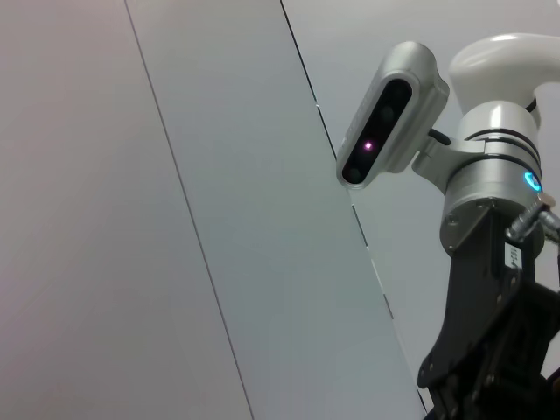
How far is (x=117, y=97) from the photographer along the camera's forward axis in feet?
1.796

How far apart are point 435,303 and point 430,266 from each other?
5.7cm

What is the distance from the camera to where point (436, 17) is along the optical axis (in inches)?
29.90

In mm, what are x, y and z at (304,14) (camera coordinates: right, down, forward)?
(46, -303, 819)

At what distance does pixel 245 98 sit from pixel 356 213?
26.8 centimetres

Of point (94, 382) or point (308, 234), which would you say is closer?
point (94, 382)

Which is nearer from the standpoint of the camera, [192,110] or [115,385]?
[115,385]

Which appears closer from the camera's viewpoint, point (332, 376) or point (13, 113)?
point (13, 113)

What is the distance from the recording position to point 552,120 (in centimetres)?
76.4

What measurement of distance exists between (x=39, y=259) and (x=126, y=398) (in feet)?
0.452

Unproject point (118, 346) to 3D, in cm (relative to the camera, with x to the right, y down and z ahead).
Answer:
(-13.5, 11.6, 46.6)

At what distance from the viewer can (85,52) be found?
53.4cm

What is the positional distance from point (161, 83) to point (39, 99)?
0.495 ft

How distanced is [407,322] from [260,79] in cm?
43.4

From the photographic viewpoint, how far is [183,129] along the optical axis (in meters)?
0.603

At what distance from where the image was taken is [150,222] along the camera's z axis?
1.744 feet

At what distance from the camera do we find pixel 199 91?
2.100 ft

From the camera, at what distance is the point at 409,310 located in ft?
2.740

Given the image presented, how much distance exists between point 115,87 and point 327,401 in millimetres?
442

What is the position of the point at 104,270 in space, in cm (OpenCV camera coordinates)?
(-15.1, 5.2, 47.8)

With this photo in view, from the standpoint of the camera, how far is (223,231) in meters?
0.608
